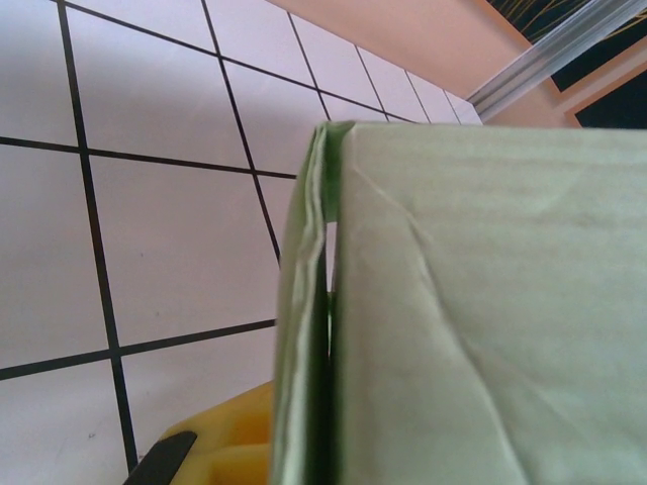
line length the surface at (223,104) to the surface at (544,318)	0.253 m
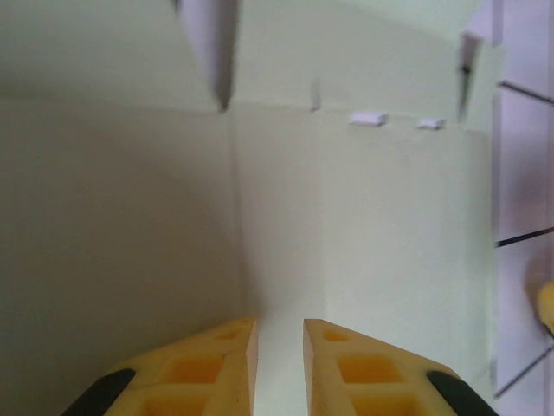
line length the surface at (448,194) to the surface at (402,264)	0.051 m
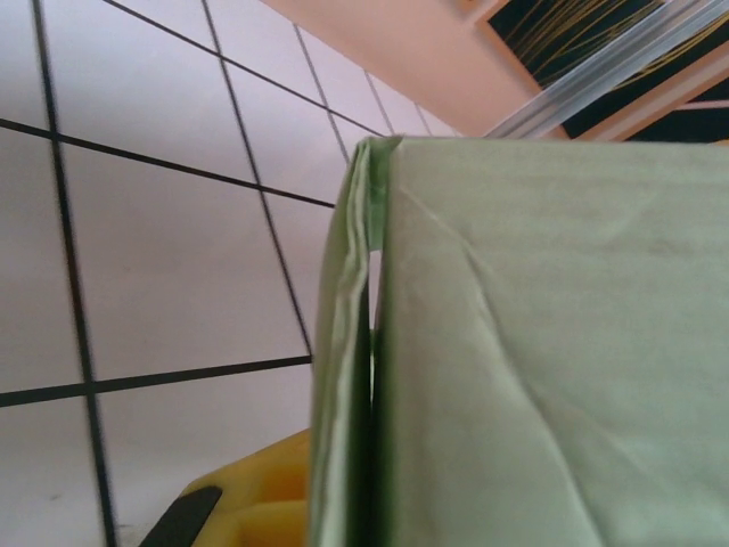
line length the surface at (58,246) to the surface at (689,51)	0.767 m
